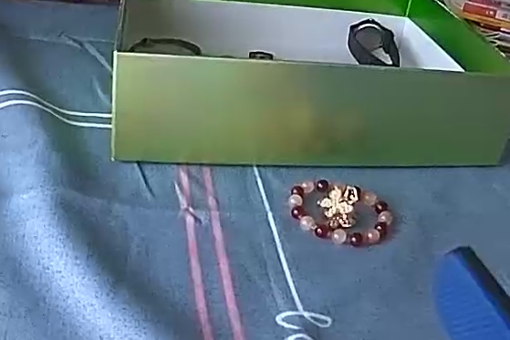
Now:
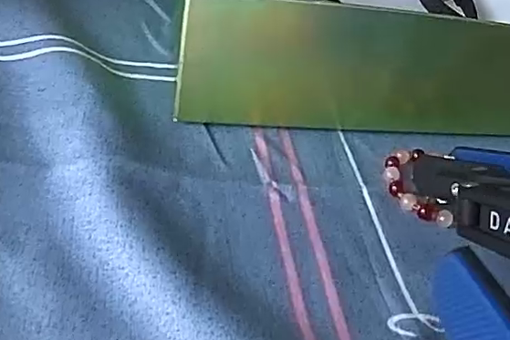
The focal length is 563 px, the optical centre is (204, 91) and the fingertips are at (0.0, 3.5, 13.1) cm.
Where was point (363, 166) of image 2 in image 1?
[271, 195]
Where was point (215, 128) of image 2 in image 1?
[146, 165]
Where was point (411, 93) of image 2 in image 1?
[327, 133]
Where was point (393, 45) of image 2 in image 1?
[311, 93]
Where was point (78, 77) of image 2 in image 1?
[34, 124]
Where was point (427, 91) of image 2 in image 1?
[342, 131]
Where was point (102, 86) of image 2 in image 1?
[54, 132]
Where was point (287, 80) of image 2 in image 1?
[213, 125]
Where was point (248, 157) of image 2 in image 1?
[171, 189]
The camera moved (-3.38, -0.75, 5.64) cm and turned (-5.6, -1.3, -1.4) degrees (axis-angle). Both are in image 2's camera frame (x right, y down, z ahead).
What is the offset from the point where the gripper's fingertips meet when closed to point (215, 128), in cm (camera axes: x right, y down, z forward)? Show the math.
Same point in image 1: (146, 165)
Lens distortion: small
Corrected for the turn = (146, 165) rotated by (5.6, 1.3, 1.4) degrees = (158, 108)
Shift in x = 158 - 215 = -57 px
Pixels from centre = 158 - 204 = -46 px
Depth = (focal length * move right - pixels from centre * move ahead) / shift = (563 * (-3.38) - (-46) * 5.64) / (-57) = (-1902.94 - (-259.44)) / (-57) = -1643.5 / (-57) = 28.8 cm
Right of the camera = (x - centre x) * depth / focal length = (215 - 204) * 28.8 / 563 = 0.6 cm
Down from the camera = (y - centre y) * depth / focal length = (128 - 91) * 28.8 / 563 = 1.9 cm
From the fingertips = (right, down, depth) - fingertips = (0.6, 1.9, 28.8) - (0.0, 3.5, 13.1) = (0.6, -1.6, 15.7) cm
Between the fingers? no
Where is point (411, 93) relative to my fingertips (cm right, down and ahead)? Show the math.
Same point in image 1: (327, 133)
Lens distortion: too large to triangulate
Estimated depth ≈ 28.1 cm
Right of the camera ≈ 10.9 cm
Down from the camera ≈ 0.1 cm
From the fingertips = (right, down, depth) - fingertips = (10.9, 0.1, 28.1) - (0.0, 3.5, 13.1) = (10.9, -3.4, 15.0) cm
Between the fingers? no
